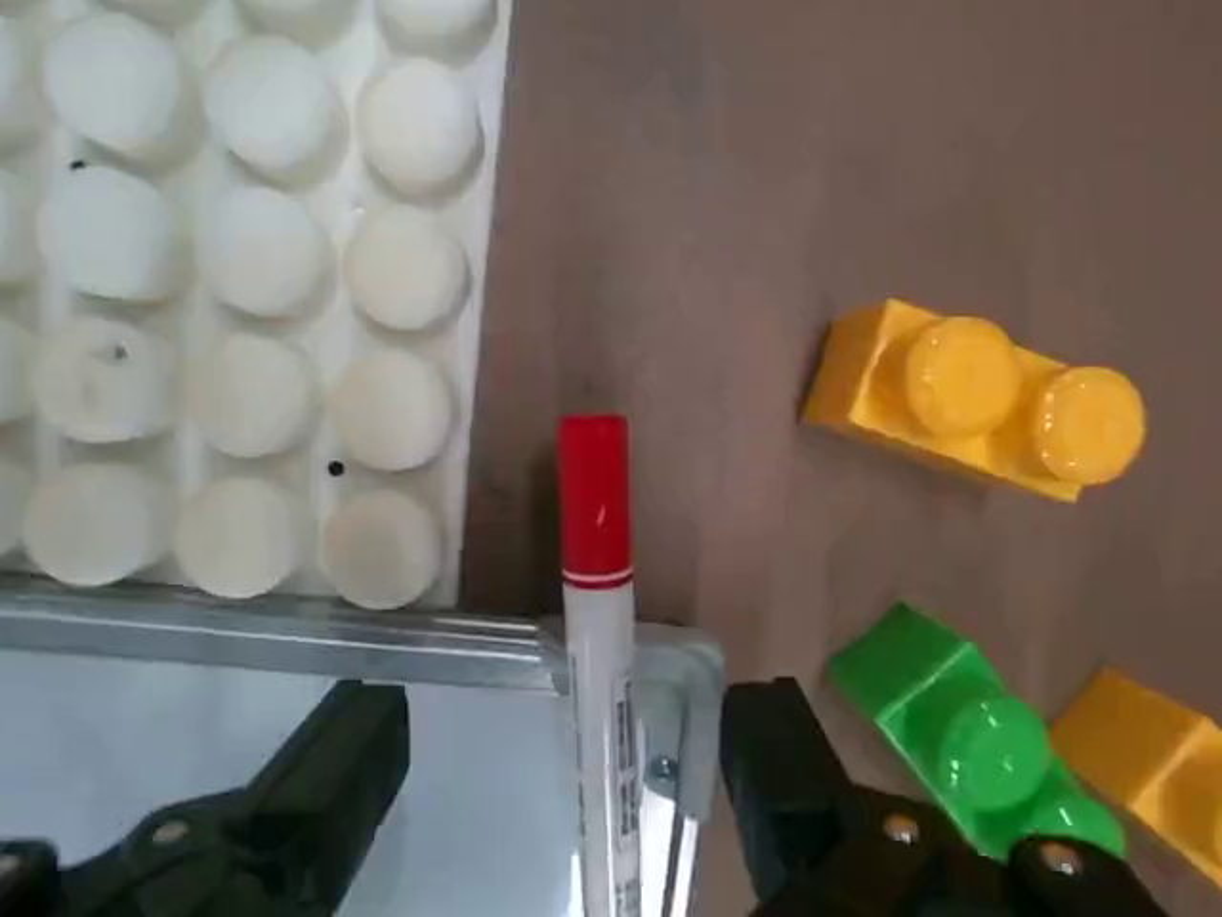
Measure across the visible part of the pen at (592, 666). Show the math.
Actual span ≈ 1.4 cm
Endpoints: (569, 667), (630, 665)
Span in pixels = sqrt((630 - 569)^2 + (667 - 665)^2) = 61 px
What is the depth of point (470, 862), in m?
0.184
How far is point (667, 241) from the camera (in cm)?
20.2
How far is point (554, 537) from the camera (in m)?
0.205
